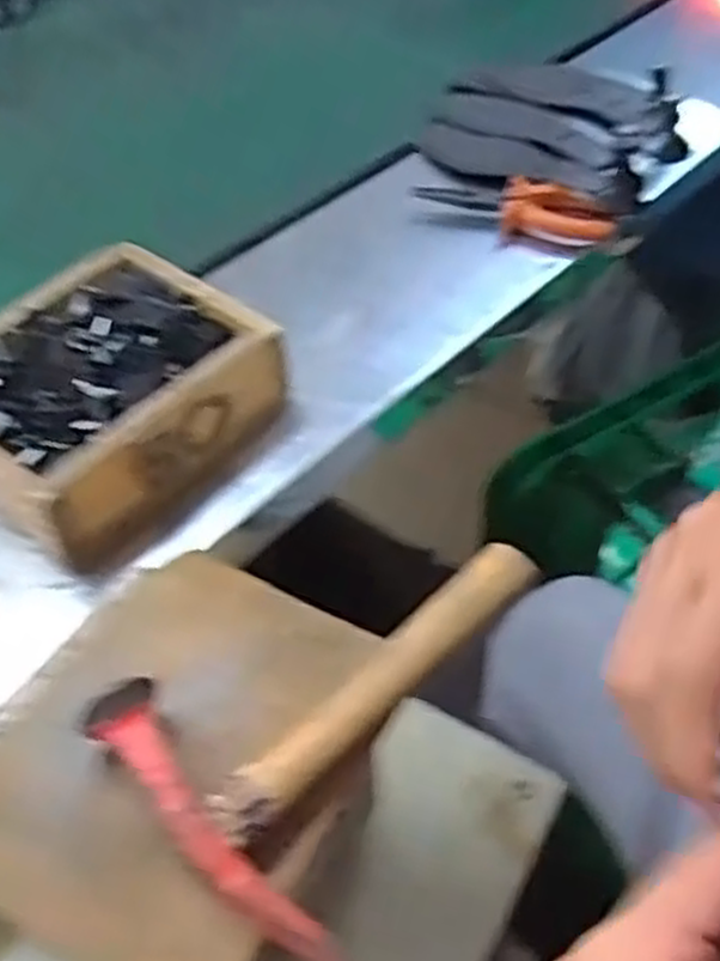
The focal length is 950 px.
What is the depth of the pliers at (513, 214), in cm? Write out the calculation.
Edge pixels: (416, 186), (620, 231)
Real size across the view ~ 16.4 cm
Size in pixels = sqrt((620 - 416)**2 + (231 - 186)**2) = 209 px
Distance from the camera = focal length * real size / size in pixels = 950 * 16.4 / 209 = 74.5 cm
